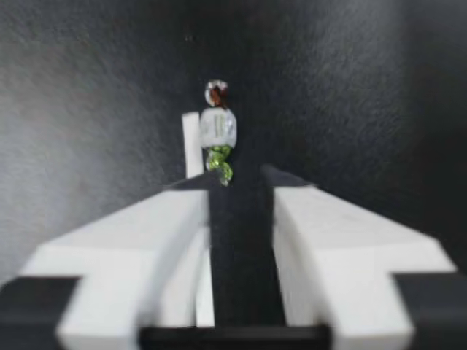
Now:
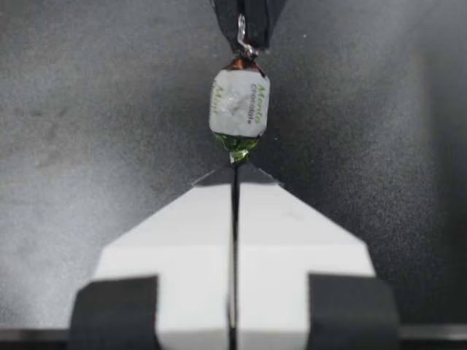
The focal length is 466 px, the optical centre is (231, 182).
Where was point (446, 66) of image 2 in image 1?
out of view
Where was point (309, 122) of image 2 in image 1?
[236, 20]
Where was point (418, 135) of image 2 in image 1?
[384, 31]
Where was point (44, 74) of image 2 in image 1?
out of view
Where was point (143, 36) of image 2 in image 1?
out of view
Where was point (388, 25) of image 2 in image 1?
out of view
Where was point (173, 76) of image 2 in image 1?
out of view
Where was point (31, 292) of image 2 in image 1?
out of view
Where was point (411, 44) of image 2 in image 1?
out of view
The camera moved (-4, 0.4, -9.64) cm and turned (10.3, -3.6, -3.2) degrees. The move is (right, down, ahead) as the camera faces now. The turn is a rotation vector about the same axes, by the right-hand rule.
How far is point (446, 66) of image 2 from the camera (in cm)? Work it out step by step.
Match in image 1: out of view, so can't triangulate
Depth: about 39.8 cm
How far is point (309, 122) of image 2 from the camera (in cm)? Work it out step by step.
Match in image 1: (236, 20)
Lens distortion: small
Without the rotation = (236, 20) rotated by (-10.3, 3.6, 3.2) degrees = (271, 110)
Shift in x = 271 - 309 = -38 px
Pixels from centre = 271 - 231 = 40 px
Depth = (focal length * move right - pixels from centre * move ahead) / shift = (466 * (-4) - 40 * (-9.64)) / (-38) = (-1864 - (-385.6)) / (-38) = -1478.4 / (-38) = 38.9 cm
